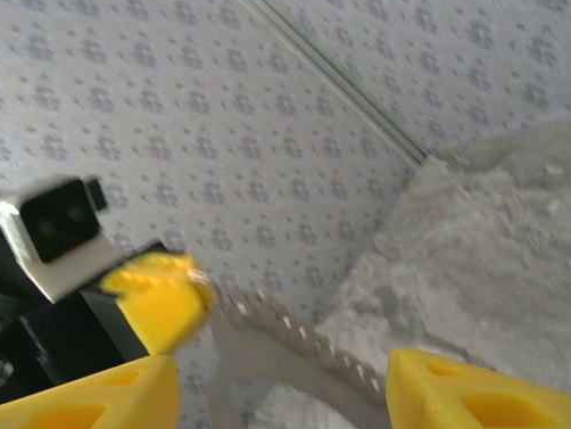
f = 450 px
For this image, determine the depth of point (463,321).
=> 53.1 centimetres
How far does the camera sit from point (204,396)?
=> 80.9 centimetres
So how far away from us is point (358,125) in this picture?
=> 94.6 centimetres
